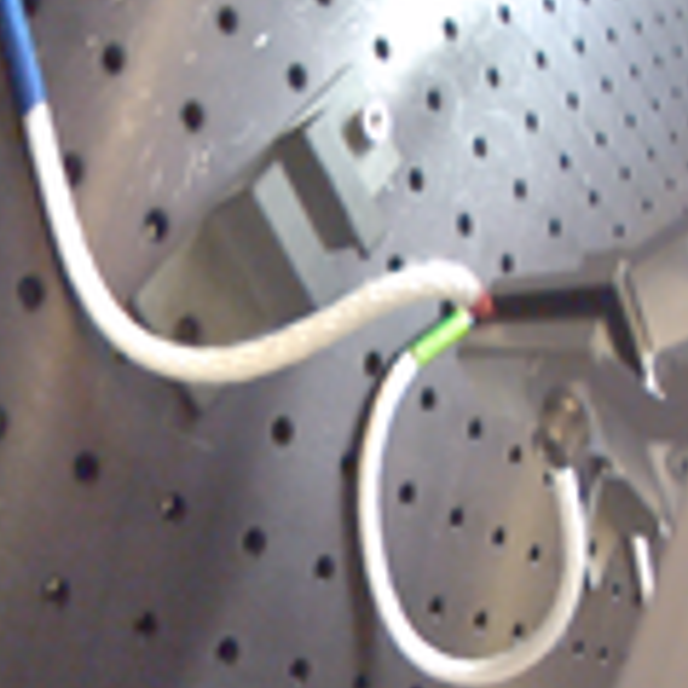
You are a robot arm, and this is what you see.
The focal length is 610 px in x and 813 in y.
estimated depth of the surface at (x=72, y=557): 5.3 inches.
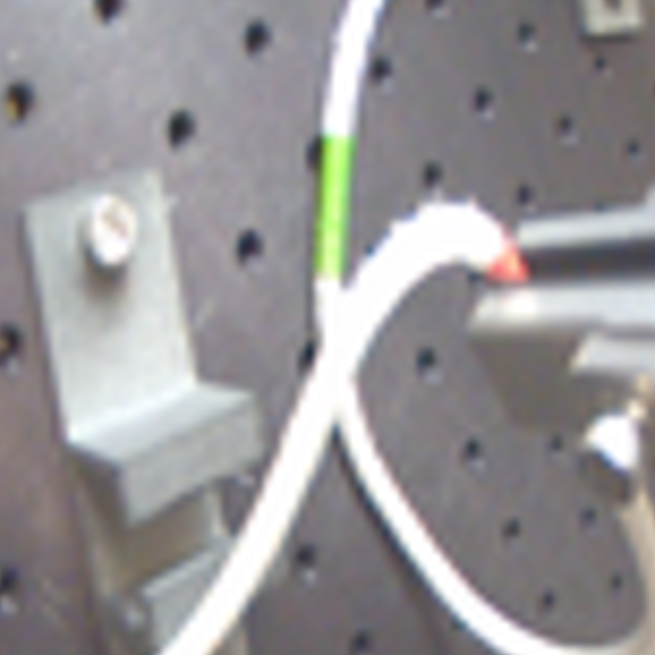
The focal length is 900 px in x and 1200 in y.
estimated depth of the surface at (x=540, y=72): 9.6 inches.
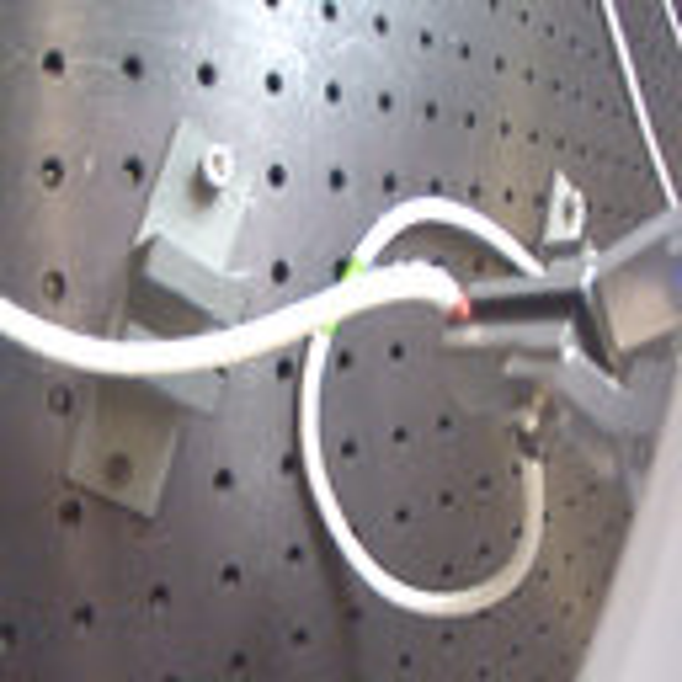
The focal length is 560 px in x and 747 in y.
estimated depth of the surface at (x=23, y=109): 5.3 inches.
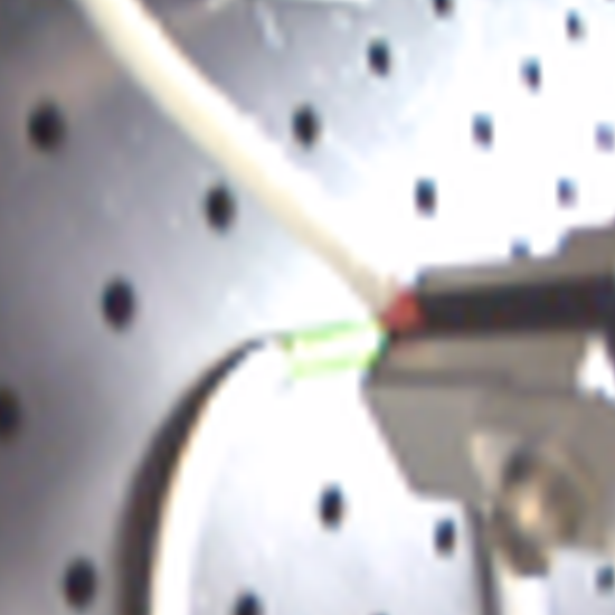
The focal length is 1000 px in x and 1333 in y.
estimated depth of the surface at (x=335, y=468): 7.4 inches.
